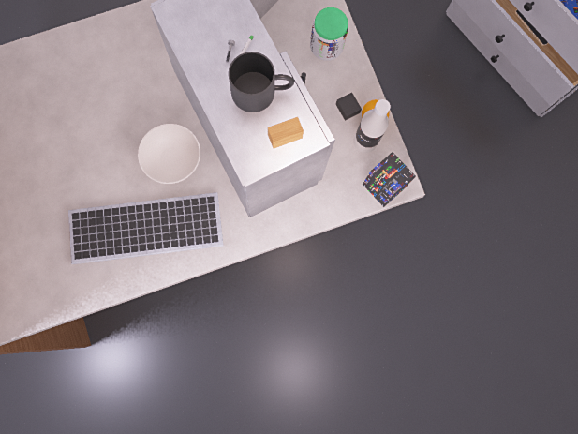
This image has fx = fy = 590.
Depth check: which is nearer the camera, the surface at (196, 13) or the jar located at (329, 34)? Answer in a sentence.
Looking at the surface at (196, 13) and the jar located at (329, 34), the camera sits closer to the surface at (196, 13).
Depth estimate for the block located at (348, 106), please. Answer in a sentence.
From the lens, the block located at (348, 106) is about 1.46 m away.
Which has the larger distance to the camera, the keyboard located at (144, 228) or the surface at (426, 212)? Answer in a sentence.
Of the keyboard located at (144, 228) and the surface at (426, 212), the one sitting further away is the surface at (426, 212).
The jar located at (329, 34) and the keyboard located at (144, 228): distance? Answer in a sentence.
Measured point to point, the jar located at (329, 34) and the keyboard located at (144, 228) are 0.63 m apart.
